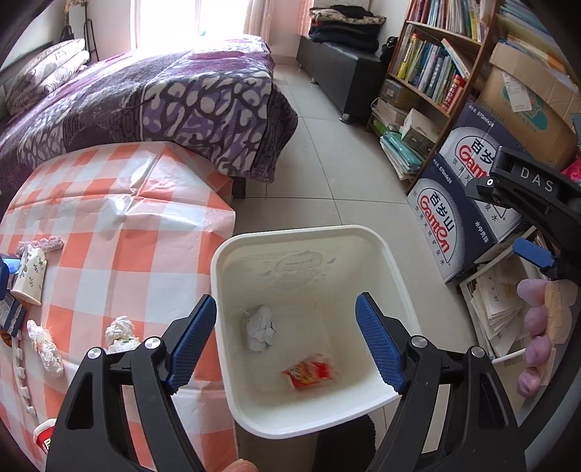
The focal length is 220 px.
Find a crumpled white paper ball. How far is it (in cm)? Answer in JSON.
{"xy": [260, 329], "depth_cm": 40.7}
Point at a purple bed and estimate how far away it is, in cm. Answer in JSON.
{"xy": [153, 94], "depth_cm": 33.3}
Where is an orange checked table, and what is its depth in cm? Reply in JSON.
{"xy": [120, 236], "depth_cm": 22.6}
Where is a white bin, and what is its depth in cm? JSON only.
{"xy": [396, 269], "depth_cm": 26.2}
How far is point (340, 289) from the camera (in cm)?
39.5
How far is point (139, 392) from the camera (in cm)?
4.4
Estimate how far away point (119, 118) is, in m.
0.330
